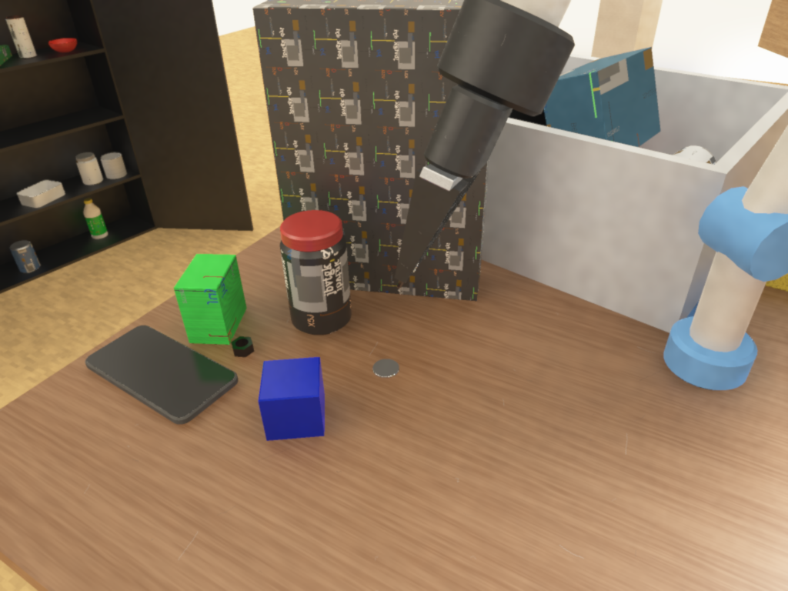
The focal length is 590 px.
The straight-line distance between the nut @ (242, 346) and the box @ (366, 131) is 24 centimeters.
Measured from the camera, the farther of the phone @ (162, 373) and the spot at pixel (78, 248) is the spot at pixel (78, 248).
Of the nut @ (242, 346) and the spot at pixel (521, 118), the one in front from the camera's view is the nut @ (242, 346).
